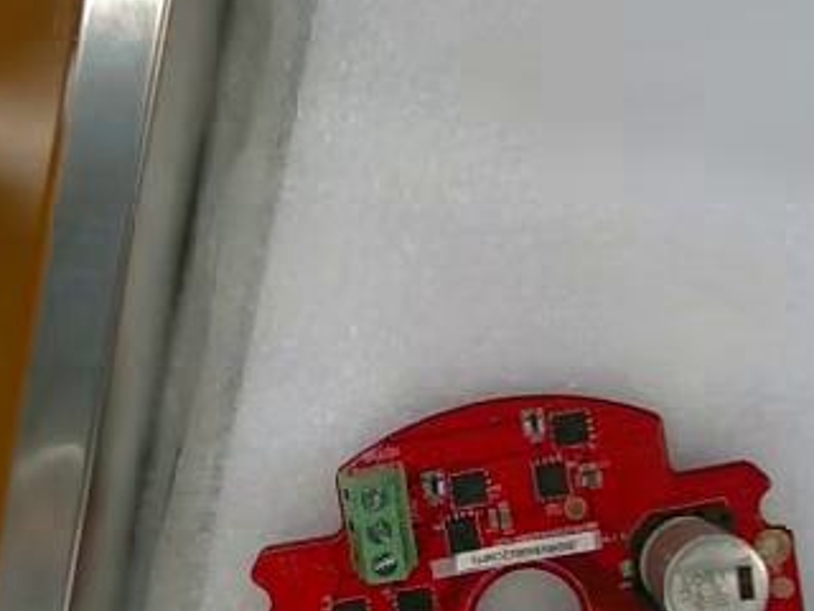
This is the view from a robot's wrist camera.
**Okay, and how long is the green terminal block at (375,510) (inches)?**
0.7

